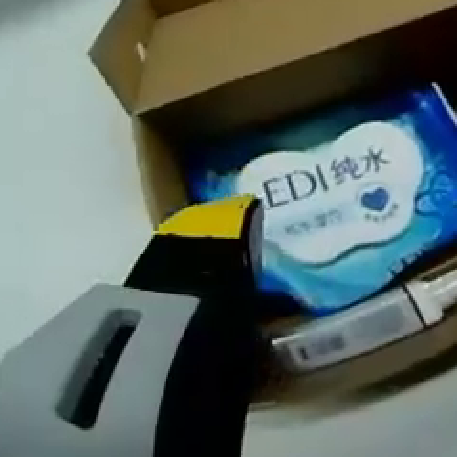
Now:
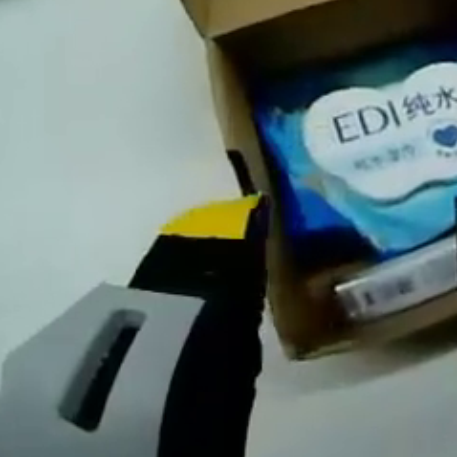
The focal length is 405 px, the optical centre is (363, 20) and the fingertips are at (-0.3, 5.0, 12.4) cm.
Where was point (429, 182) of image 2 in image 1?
[358, 245]
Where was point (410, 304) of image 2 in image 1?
[342, 359]
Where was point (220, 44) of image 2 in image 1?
[146, 120]
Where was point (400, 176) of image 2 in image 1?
[328, 241]
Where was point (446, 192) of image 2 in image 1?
[376, 253]
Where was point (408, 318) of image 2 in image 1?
[342, 371]
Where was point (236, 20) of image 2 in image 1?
[163, 94]
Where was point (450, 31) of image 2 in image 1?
[385, 88]
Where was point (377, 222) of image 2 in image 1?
[310, 283]
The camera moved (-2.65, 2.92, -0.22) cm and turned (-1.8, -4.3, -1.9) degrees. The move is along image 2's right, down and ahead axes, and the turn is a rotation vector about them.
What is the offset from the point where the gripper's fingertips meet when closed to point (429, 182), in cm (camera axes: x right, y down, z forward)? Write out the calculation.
Same point in image 1: (358, 245)
Lens distortion: too large to triangulate
Depth ≈ 19.9 cm
Right of the camera ≈ 3.4 cm
Down from the camera ≈ 8.5 cm
From the fingertips = (right, down, depth) − fingertips = (3.4, 8.5, 19.9) − (-0.3, 5.0, 12.4) = (3.7, 3.5, 7.5) cm
Between the fingers? no
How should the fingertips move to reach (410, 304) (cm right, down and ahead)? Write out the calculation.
Same point in image 1: (342, 359)
Lens distortion: too large to triangulate
Depth ≈ 16.0 cm
Right of the camera ≈ 2.3 cm
Down from the camera ≈ 13.8 cm
From the fingertips = (right, down, depth) − fingertips = (2.3, 13.8, 16.0) − (-0.3, 5.0, 12.4) = (2.6, 8.8, 3.6) cm
Between the fingers? no
